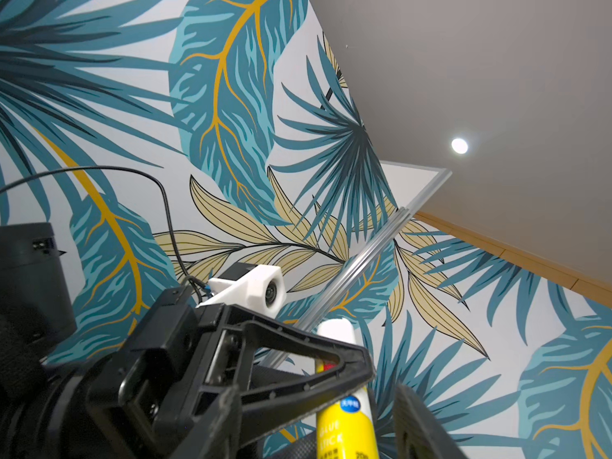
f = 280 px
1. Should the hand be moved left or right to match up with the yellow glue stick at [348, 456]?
It's right for the yellow glue stick at [348, 456].
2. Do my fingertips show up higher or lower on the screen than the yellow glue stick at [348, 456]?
The fingertips are higher in the image.
